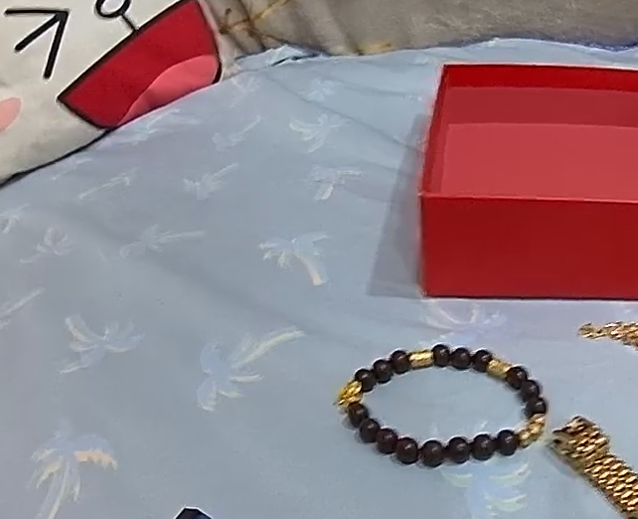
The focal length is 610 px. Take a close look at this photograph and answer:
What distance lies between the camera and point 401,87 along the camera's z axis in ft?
1.710

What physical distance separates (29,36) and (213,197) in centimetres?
26.7

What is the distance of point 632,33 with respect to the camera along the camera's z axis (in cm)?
54.3

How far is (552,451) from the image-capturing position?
0.178 metres

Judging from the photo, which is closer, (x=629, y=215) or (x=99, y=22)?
(x=629, y=215)

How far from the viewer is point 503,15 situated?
585 mm

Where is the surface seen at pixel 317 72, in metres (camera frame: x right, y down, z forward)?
(-0.007, -0.176, 0.559)

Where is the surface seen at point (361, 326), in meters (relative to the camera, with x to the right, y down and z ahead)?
(0.017, 0.028, 0.252)

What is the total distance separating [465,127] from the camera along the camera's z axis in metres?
0.445

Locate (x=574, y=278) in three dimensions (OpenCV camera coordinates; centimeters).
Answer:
(10.7, 0.7, 24.2)

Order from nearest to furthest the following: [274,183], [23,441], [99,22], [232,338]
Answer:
1. [23,441]
2. [232,338]
3. [274,183]
4. [99,22]

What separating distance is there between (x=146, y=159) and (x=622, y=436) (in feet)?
1.336

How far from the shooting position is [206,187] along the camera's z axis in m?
0.407

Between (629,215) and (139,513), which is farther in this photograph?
(629,215)

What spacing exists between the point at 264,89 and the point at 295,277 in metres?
0.291

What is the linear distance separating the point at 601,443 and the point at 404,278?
13.1cm

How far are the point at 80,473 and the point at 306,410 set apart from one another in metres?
0.087

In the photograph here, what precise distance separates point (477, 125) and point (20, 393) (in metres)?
0.359

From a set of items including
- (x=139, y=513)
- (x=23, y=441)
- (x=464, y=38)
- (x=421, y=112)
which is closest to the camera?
(x=139, y=513)

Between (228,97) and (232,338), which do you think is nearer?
(232,338)

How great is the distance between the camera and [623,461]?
167 millimetres

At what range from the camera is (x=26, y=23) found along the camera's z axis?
0.475 metres

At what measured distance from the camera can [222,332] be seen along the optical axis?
0.857 ft
